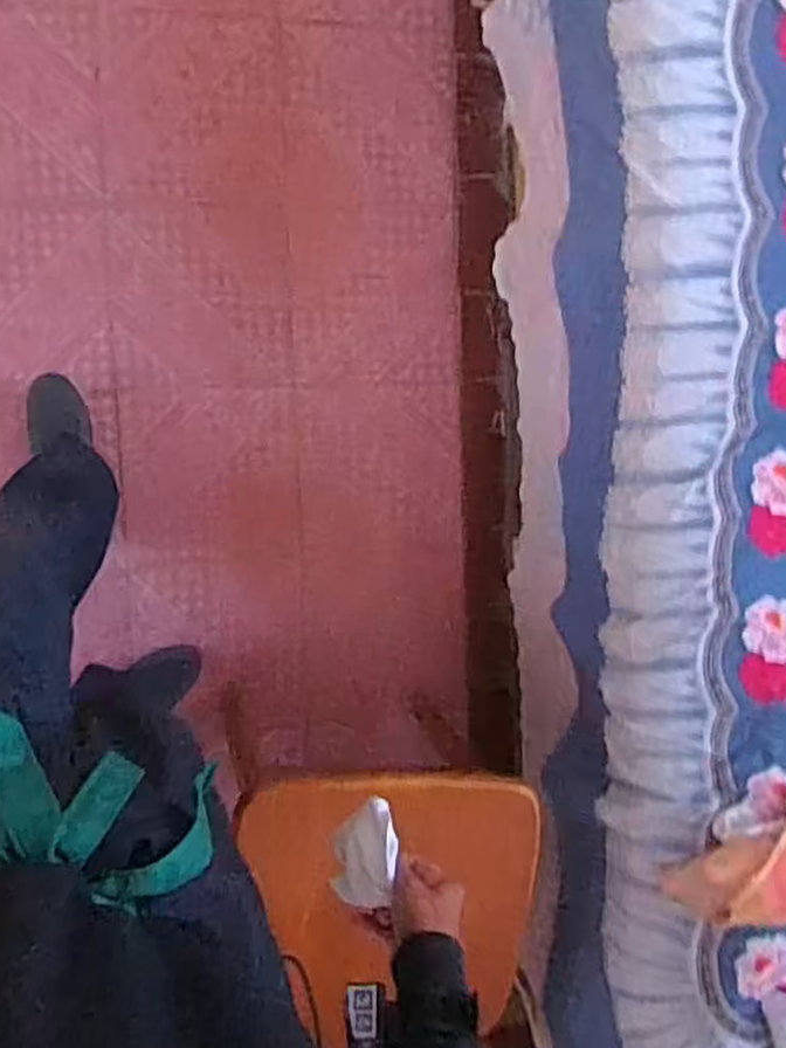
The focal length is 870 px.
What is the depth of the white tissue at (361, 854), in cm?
77.6
